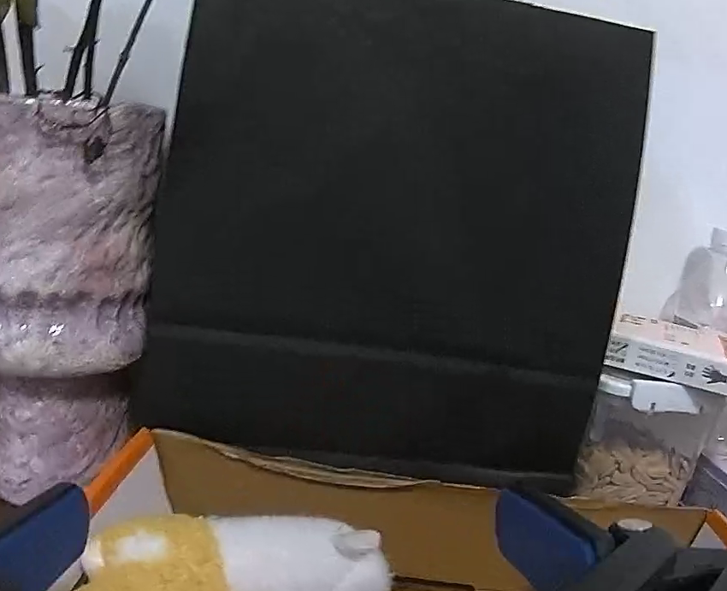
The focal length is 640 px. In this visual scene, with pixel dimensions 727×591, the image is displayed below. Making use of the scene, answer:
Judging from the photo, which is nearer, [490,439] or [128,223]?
[128,223]

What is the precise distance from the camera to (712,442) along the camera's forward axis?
0.451 meters

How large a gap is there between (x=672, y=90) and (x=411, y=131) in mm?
268

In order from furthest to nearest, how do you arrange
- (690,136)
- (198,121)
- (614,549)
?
(690,136)
(198,121)
(614,549)

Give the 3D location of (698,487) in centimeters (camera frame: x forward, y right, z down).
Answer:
(42.4, 25.9, 14.0)

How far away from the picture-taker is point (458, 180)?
32.6cm

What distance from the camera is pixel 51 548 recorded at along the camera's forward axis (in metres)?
0.107

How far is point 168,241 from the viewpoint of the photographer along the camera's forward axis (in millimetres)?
318

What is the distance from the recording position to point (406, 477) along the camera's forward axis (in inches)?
12.61

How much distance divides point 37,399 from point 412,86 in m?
0.266

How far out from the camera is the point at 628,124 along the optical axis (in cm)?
31.9

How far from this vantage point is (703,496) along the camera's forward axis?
1.368ft

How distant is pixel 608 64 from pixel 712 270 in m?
0.232

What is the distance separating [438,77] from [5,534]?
29.0cm

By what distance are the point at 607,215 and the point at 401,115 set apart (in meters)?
0.123

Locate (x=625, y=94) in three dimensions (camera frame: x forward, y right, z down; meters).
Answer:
(0.316, 0.144, -0.109)

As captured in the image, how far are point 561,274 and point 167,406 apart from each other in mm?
226

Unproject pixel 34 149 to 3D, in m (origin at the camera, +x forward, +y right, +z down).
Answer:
(0.280, -0.160, -0.075)

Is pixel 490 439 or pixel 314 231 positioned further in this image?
pixel 490 439

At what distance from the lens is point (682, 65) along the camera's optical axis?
1.456ft

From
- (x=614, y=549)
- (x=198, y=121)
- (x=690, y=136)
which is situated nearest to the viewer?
(x=614, y=549)

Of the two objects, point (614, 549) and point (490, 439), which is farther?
point (490, 439)

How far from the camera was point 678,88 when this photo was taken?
447 millimetres
